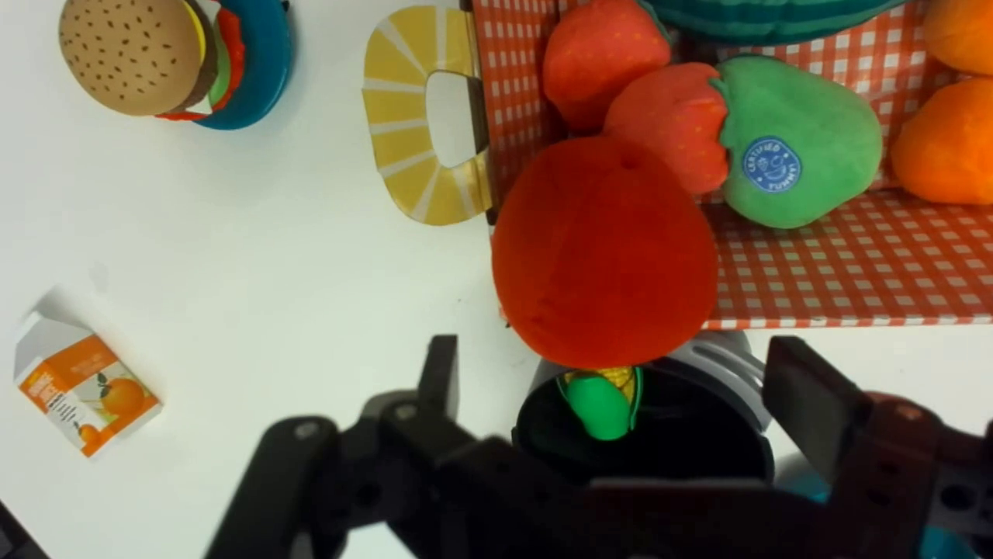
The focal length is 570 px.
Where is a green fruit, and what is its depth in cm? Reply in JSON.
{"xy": [802, 144], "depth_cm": 22.9}
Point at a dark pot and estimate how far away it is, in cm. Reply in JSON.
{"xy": [674, 435], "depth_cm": 31.1}
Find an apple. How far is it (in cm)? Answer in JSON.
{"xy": [605, 255], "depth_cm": 17.0}
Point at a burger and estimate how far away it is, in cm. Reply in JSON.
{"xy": [131, 55], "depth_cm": 26.5}
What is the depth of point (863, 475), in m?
0.089
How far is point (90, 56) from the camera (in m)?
0.267
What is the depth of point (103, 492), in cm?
47.6
